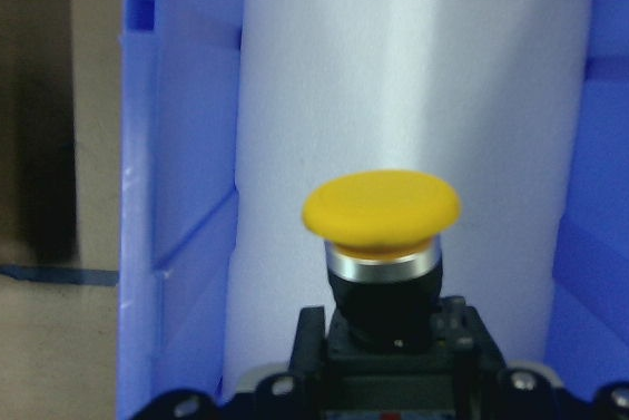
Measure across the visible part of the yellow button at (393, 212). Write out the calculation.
True span ≈ 4.2 cm
Edges: (303, 212), (459, 212)
Span in pixels = 459 − 303 = 156 px
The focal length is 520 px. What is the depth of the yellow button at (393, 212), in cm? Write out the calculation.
Depth = focal length × true span ÷ span in pixels = 520 × 4.2 ÷ 156 = 14.0 cm
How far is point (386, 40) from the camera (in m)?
0.262
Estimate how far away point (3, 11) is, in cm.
28.9
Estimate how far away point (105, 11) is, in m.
0.290
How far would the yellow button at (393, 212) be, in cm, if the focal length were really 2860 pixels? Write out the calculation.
Depth = focal length × true span ÷ span in pixels = 2860 × 4.2 ÷ 156 = 77.0 cm
